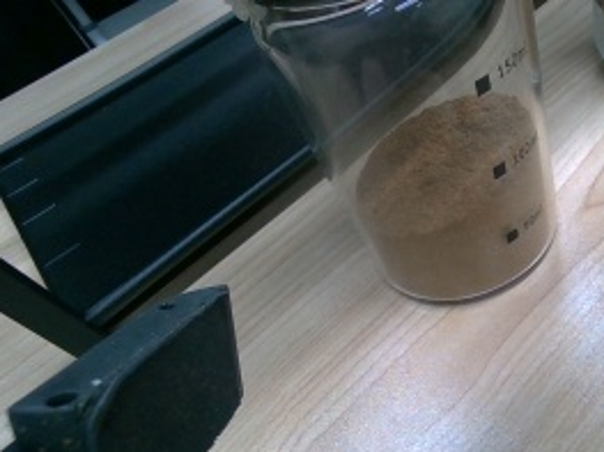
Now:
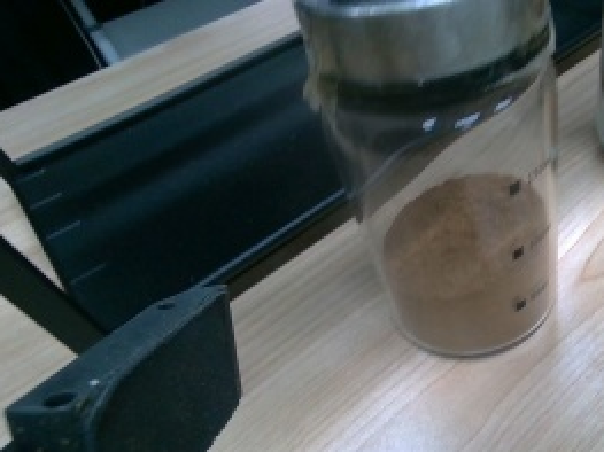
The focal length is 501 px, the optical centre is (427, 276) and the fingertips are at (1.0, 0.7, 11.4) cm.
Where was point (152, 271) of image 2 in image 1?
[126, 246]
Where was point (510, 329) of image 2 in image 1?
[506, 265]
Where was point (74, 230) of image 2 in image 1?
[49, 213]
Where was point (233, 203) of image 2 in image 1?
[207, 168]
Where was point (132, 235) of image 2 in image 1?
[106, 212]
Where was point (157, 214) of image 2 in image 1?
[132, 188]
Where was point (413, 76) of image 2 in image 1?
out of view
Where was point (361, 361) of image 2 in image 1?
[346, 318]
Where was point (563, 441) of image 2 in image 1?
[572, 385]
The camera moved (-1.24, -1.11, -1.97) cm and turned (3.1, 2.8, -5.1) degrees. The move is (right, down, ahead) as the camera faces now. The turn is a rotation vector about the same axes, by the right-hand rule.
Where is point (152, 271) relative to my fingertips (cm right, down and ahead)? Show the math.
In image 1: (126, 246)
Lens distortion: small
Corrected for the turn = (126, 246) rotated by (-3.1, -2.8, 5.1) degrees = (96, 244)
Parallax in x = 96 - 152 = -56 px
Pixels from centre = 96 - 427 = -331 px
Depth = (focal length · move right - pixels from centre · move ahead) / parallax = (501 · (-1.24) - (-331) · (-1.97)) / (-56) = (-621.24 - 652.07) / (-56) = -1273.31 / (-56) = 22.7 cm
Right of the camera = (x - centre x) · depth / focal length = (152 - 427) · 22.7 / 501 = -12.5 cm
Down from the camera = (y - centre y) · depth / focal length = (271 - 276) · 22.7 / 501 = -0.2 cm
From the fingertips = (right, down, depth) - fingertips = (-12.5, -0.2, 22.7) - (1.0, 0.7, 11.4) = (-13.5, -0.9, 11.3) cm
If I closed now, would that point be between the fingertips? no
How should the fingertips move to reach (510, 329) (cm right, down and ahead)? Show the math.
In image 1: (506, 265)
Lens distortion: small
Corrected for the turn = (506, 265) rotated by (-3.1, -2.8, 5.1) degrees = (481, 298)
Parallax in y = 298 - 329 = -31 px
Pixels from centre = 298 - 276 = 22 px
Depth = (focal length · move down - pixels from centre · move ahead) / parallax = (501 · (-1.11) - 22 · (-1.97)) / (-31) = (-556.11 - (-43.34)) / (-31) = -512.77 / (-31) = 16.5 cm
Right of the camera = (x - centre x) · depth / focal length = (510 - 427) · 16.5 / 501 = 2.7 cm
Down from the camera = (y - centre y) · depth / focal length = (329 - 276) · 16.5 / 501 = 1.7 cm
From the fingertips = (right, down, depth) - fingertips = (2.7, 1.7, 16.5) - (1.0, 0.7, 11.4) = (1.7, 1.0, 5.1) cm
If I closed now, would that point be between the fingertips? no
